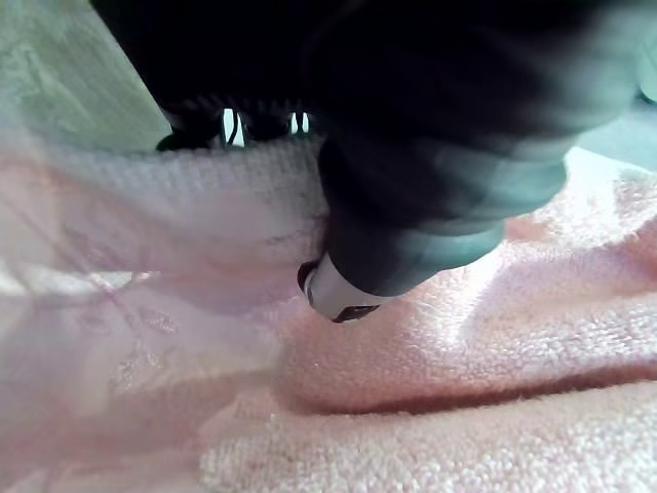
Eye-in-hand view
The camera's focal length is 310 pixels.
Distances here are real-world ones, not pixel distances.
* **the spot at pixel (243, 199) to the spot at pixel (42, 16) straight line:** 10.7 centimeters
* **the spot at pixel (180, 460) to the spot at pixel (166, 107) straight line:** 12.0 centimeters
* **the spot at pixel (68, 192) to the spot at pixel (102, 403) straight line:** 8.9 centimeters
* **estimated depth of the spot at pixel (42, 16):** 11.7 centimeters
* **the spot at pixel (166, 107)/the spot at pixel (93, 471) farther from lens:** the spot at pixel (93, 471)
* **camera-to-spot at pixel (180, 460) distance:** 11.4 centimeters
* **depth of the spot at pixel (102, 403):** 12.2 centimeters
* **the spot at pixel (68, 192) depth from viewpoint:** 13.2 centimeters
